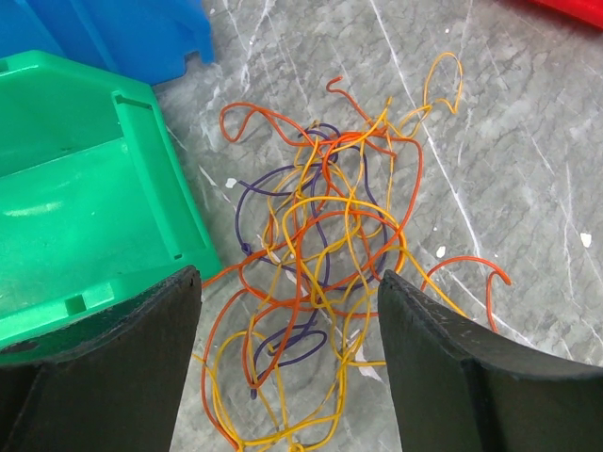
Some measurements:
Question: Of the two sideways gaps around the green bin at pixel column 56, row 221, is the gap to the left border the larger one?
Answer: No

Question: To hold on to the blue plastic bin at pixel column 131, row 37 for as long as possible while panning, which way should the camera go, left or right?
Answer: Left

